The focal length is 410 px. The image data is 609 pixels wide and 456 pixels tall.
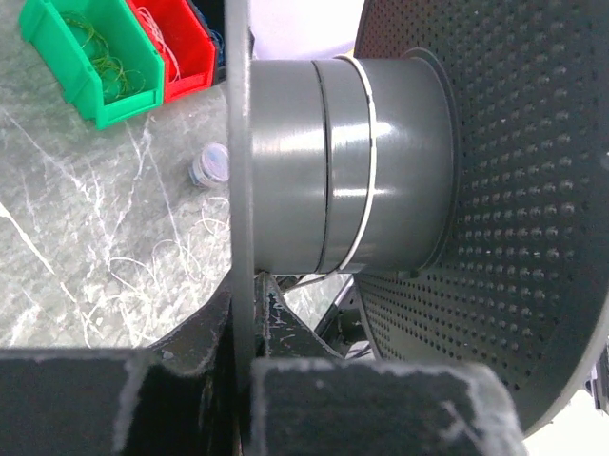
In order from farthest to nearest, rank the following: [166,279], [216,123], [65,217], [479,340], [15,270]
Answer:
[216,123] → [166,279] → [65,217] → [15,270] → [479,340]

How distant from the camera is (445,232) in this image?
5.18 inches

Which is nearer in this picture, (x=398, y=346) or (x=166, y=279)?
(x=398, y=346)

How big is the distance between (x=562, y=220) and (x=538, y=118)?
0.079 ft

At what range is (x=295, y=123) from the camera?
0.12m

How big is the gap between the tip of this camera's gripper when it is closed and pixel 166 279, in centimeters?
44.4

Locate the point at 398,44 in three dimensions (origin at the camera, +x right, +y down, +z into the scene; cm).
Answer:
(3.6, -7.2, 16.4)

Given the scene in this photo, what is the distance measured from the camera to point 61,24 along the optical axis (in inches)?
18.04

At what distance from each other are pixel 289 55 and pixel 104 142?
499 millimetres

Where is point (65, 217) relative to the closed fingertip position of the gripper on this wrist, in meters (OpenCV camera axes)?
(-0.272, -0.032, 0.327)

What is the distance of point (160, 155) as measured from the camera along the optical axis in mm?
609

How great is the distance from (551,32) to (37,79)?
0.59m

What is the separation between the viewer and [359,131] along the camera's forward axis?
121 mm

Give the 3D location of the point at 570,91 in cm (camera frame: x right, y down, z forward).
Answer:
(5.4, -2.8, 8.8)

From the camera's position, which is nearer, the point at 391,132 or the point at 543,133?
the point at 543,133

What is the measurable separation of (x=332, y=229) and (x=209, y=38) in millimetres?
629

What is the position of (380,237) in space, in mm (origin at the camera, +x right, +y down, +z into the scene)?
(23, 3, 129)

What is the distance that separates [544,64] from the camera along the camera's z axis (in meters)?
0.10

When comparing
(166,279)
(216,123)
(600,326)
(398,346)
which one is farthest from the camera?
(216,123)

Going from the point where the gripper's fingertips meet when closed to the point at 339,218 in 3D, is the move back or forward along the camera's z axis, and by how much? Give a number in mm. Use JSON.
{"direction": "back", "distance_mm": 24}

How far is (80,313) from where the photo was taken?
45.6 centimetres

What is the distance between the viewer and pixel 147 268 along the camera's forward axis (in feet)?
1.76

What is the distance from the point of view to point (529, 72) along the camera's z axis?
0.10 m

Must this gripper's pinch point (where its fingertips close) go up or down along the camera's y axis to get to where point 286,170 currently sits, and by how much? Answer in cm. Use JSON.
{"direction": "up", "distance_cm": 3.5}

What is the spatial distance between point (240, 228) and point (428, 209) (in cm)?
7.8

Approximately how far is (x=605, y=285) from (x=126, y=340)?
0.51 meters
